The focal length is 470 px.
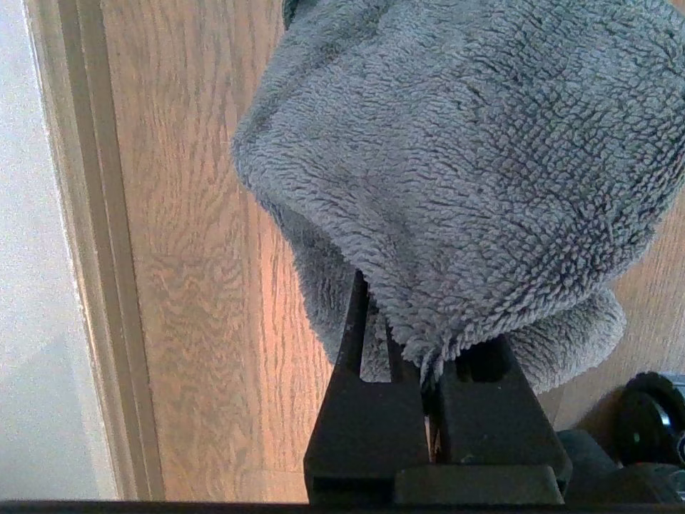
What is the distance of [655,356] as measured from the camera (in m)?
0.52

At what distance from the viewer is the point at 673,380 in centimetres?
44.9

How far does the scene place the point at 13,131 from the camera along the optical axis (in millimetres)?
378

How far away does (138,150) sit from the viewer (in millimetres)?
470

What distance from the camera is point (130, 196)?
491 mm

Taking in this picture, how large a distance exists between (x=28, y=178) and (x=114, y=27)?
15.3cm

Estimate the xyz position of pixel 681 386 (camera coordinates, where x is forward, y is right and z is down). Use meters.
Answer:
(0.435, 0.338, 0.129)

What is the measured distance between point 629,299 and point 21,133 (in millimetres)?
602

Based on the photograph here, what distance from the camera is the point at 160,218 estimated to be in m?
0.50

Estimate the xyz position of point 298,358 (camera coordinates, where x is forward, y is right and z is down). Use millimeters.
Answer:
(566, -52, 123)

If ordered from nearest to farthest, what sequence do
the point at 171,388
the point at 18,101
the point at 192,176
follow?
the point at 18,101 → the point at 192,176 → the point at 171,388

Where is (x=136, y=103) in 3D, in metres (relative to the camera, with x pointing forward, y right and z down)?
(0.451, -0.194, -0.145)

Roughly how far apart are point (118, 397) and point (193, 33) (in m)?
0.41

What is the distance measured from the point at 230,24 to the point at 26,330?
32.5 centimetres

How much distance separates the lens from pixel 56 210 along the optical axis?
0.43m

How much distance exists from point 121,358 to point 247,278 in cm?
17.6

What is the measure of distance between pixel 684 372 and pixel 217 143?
59.3cm

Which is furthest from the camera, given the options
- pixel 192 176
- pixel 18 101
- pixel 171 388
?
pixel 171 388

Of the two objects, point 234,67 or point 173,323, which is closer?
point 234,67

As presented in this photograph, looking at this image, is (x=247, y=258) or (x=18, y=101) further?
(x=247, y=258)

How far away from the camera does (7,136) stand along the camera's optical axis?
375mm

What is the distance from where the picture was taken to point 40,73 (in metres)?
0.39

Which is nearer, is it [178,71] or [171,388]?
[178,71]
